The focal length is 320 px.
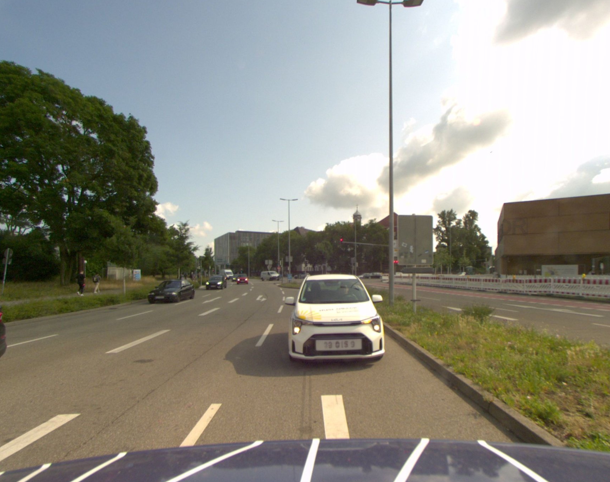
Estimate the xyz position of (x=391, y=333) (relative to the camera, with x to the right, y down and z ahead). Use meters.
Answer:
(2.15, 2.28, 7.63)

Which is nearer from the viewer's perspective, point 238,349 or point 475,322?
point 238,349

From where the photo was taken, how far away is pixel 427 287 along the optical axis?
31.0m

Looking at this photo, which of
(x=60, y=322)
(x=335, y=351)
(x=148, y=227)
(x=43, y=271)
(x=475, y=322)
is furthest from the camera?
(x=43, y=271)

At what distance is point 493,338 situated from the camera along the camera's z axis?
6.30 m

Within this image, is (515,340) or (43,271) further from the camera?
(43,271)

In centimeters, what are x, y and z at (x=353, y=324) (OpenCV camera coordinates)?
(73, 124, 460)

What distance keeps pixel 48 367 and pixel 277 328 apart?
533cm

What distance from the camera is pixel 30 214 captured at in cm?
2585

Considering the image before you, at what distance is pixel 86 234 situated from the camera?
2815cm

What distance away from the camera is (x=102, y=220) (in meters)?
25.7

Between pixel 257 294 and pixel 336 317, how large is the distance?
2047 cm

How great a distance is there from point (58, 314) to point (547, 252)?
110 feet

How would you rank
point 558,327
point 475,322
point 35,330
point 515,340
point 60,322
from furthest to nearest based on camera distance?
1. point 60,322
2. point 35,330
3. point 558,327
4. point 475,322
5. point 515,340

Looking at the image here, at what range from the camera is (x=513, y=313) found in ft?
40.2

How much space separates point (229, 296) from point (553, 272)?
88.7ft

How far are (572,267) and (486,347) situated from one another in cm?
2710

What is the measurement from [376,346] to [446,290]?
79.1 ft

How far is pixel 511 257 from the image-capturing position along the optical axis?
1196 inches

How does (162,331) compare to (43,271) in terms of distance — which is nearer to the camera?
(162,331)

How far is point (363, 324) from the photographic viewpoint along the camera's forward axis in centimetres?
459

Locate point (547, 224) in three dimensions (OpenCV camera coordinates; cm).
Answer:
(2037, -134, 2659)

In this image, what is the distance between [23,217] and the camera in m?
25.7
